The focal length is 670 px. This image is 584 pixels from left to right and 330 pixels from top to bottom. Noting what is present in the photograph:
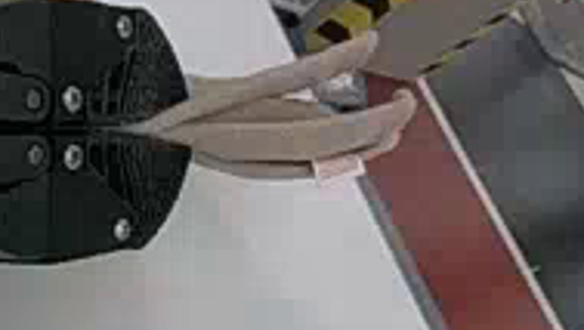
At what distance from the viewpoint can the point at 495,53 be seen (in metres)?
4.72

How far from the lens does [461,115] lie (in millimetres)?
3481

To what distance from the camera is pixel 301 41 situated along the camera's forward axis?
2.43 m

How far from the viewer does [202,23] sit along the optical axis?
46.3 cm

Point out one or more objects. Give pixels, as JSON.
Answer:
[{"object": "small pale label", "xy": [341, 168]}]

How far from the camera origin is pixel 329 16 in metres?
2.37

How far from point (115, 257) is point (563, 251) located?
11.722 feet

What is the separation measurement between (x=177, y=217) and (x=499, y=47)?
194.08 inches

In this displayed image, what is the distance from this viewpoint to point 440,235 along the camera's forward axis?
254.9cm

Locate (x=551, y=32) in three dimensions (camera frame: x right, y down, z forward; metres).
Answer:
(2.700, -1.387, 6.608)

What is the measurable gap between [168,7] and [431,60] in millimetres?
2549

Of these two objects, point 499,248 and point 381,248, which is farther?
point 499,248

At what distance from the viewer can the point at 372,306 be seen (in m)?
0.43

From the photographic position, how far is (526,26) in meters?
6.22

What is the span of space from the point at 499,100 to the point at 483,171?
104.1 centimetres

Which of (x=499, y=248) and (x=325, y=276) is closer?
(x=325, y=276)

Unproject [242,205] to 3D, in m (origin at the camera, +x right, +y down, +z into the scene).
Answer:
(-0.026, 0.022, 0.392)

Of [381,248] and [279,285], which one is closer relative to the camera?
[279,285]
